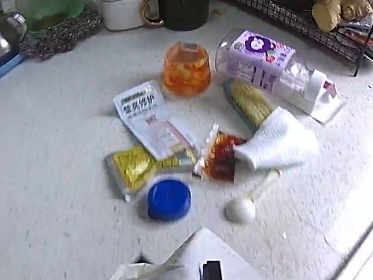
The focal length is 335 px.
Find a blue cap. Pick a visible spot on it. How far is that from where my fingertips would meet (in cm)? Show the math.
Where the fingertips would meet: pixel (197, 267), depth ~ 13.1 cm
Blue cap: pixel (169, 200), depth ~ 32.8 cm
Forward = object depth - fingertip depth = 32.8 - 13.1 = 19.7 cm
Right of the fingertips ~ -2.8 cm
Down from the fingertips ~ -1.5 cm
Total distance = sqrt(forward**2 + right**2 + down**2) = sqrt(19.7**2 + (-2.8)**2 + (-1.5)**2) = 20.0 cm
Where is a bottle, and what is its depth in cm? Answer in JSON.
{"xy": [261, 66], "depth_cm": 36.6}
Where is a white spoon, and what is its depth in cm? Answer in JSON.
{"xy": [247, 202], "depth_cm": 33.7}
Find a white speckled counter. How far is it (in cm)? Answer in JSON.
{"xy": [17, 164], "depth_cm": 37.5}
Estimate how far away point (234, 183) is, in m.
0.360
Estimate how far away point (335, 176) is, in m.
0.365
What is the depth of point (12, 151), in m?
0.386
